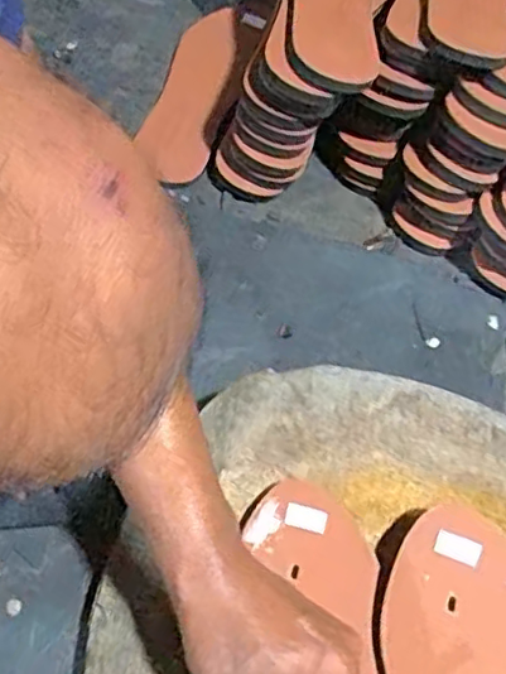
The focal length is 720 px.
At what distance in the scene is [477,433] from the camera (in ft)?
1.607

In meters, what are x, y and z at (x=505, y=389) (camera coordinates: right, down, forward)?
(0.204, 0.041, 0.596)

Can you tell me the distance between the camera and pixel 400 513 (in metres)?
0.476

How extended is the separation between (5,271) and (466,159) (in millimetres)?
509

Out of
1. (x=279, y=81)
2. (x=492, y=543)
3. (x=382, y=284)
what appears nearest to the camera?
(x=492, y=543)

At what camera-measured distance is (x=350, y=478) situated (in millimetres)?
479

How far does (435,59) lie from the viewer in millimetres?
537

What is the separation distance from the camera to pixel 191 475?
0.376 m

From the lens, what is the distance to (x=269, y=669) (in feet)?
1.177

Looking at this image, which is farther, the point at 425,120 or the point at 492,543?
the point at 425,120

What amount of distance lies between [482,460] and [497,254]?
19.5 centimetres

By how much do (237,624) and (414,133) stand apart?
1.318ft

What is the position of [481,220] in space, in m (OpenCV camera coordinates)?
(0.186, -0.097, 0.591)

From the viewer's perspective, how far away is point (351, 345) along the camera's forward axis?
23.38 inches

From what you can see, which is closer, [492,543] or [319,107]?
[492,543]

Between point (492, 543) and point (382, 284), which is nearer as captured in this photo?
point (492, 543)

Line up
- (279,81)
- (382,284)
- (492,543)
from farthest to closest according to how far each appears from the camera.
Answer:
(382,284) → (279,81) → (492,543)

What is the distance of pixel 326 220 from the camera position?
0.647 metres

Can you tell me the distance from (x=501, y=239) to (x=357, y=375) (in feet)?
0.628

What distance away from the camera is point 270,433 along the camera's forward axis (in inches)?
19.01

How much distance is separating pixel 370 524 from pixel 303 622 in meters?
0.115

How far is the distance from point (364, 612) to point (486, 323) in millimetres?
272

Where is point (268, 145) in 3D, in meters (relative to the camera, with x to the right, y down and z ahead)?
(0.012, -0.160, 0.591)
